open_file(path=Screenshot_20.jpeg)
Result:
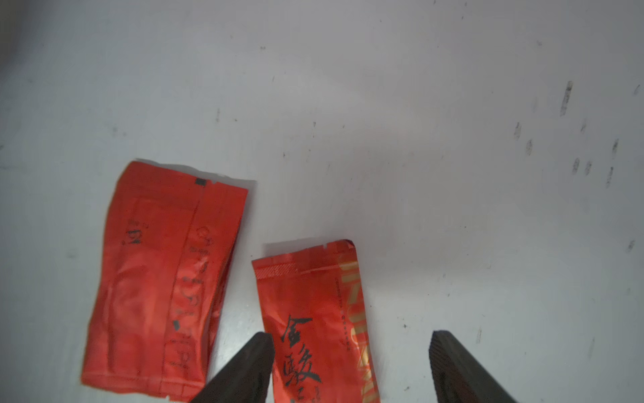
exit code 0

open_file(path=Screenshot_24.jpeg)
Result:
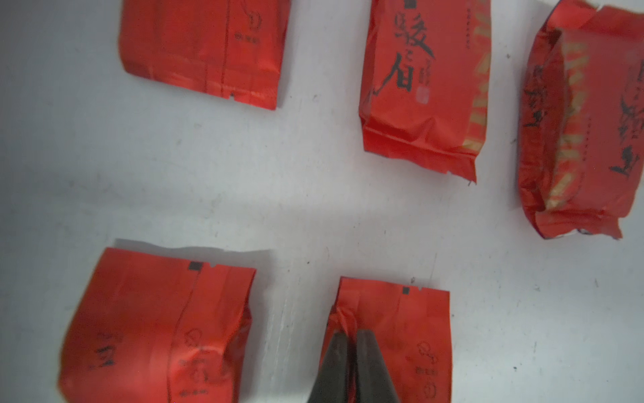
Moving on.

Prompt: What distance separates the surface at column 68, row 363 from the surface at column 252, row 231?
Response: 6.6 cm.

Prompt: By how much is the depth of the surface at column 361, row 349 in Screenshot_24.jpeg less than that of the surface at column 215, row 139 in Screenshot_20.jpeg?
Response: 4.1 cm.

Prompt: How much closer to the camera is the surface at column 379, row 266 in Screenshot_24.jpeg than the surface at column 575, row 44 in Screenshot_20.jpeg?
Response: 5.9 cm.

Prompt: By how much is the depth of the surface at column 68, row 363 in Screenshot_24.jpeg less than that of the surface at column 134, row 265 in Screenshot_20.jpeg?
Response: 3.4 cm.

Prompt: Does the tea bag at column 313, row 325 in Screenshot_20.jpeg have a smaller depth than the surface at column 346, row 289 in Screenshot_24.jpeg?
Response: No.

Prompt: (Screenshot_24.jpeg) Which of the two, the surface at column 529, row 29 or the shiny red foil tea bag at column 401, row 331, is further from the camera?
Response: The surface at column 529, row 29.

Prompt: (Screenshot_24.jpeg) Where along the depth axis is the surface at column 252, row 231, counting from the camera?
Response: 9.5 cm.

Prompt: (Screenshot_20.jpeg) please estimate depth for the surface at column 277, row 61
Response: 12.5 cm.

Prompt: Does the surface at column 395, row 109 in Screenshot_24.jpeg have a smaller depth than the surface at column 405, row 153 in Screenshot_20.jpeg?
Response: Yes.

